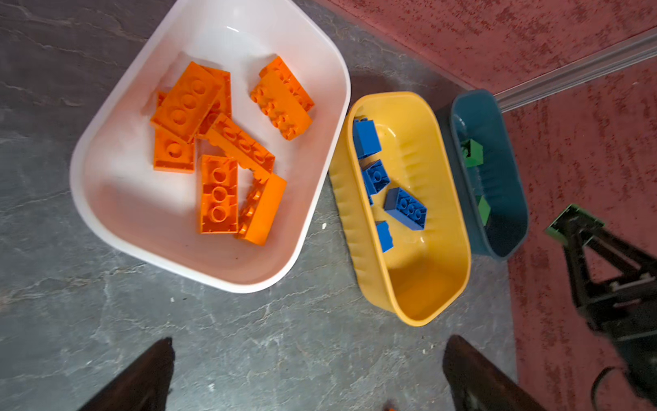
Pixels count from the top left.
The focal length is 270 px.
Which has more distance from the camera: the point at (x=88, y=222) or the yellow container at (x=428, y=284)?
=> the yellow container at (x=428, y=284)
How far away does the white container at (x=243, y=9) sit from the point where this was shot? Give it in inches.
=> about 10.1in
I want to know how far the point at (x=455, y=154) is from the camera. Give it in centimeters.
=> about 40.3cm
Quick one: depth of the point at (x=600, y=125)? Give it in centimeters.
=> about 54.8cm
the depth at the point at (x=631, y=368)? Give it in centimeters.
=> about 25.5cm
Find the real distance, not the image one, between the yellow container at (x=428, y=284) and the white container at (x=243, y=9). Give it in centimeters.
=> about 37.4cm
